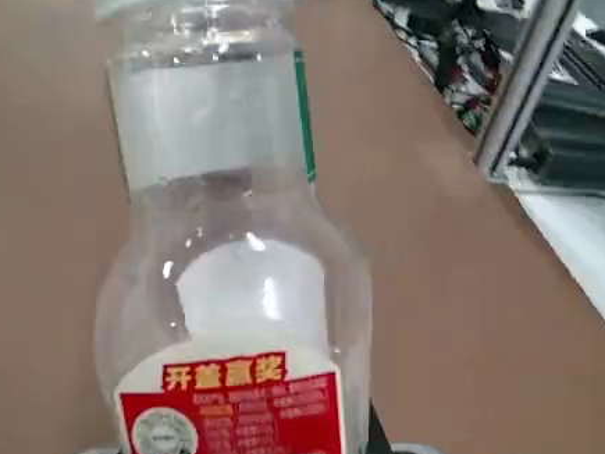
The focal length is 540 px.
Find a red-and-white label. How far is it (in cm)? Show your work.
Location: (238, 440)
Endpoints: (129, 447), (340, 426)
Span in pixels = sqrt((340 - 129)**2 + (447 - 426)**2) = 212 px
True span ~ 4.0 cm
Distance from the camera = focal length * true span / span in pixels = 540 * 4.0 / 212 = 10.2 cm
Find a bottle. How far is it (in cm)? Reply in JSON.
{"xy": [232, 316], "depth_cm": 9.9}
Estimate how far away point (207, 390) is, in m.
0.099
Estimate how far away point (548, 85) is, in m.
0.933
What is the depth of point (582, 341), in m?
0.546
